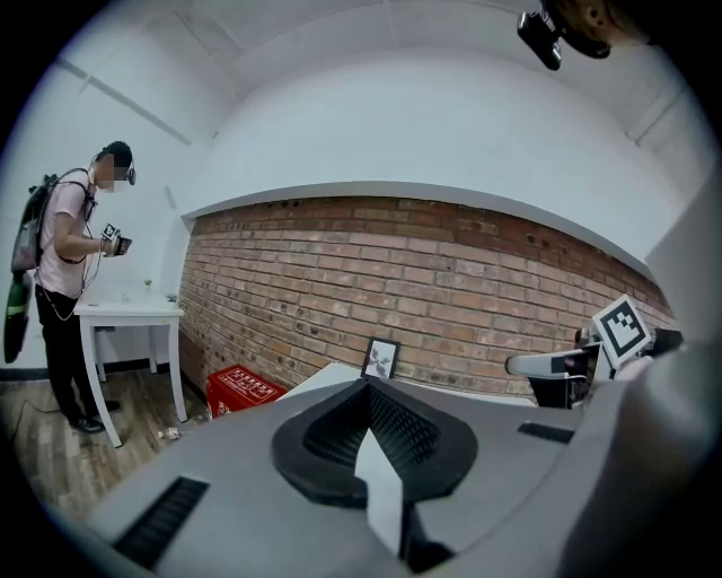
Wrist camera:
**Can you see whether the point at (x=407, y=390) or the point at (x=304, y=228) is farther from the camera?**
the point at (x=304, y=228)

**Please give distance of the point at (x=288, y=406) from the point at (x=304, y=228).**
807 millimetres

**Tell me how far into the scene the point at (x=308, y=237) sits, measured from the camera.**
743 millimetres

